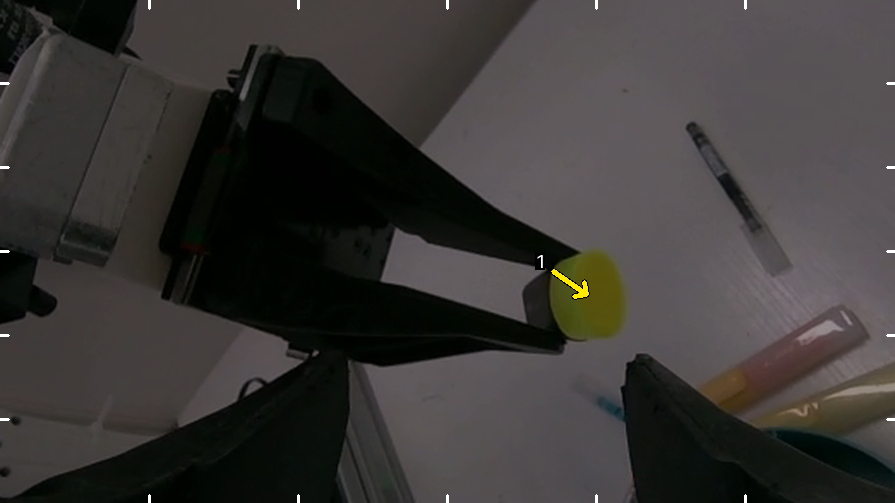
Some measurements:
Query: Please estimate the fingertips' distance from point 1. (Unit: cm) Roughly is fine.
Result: 5 cm
